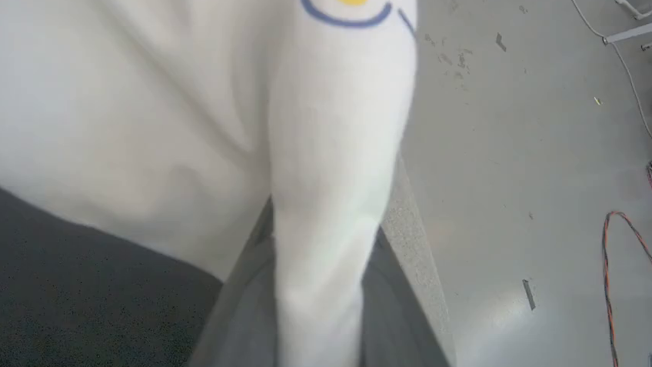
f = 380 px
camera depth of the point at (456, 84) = 1.01 metres
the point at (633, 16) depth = 2.01 metres
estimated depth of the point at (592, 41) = 1.63 metres
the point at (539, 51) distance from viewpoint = 1.32 metres
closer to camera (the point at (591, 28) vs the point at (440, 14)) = the point at (440, 14)
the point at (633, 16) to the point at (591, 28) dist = 0.66 metres
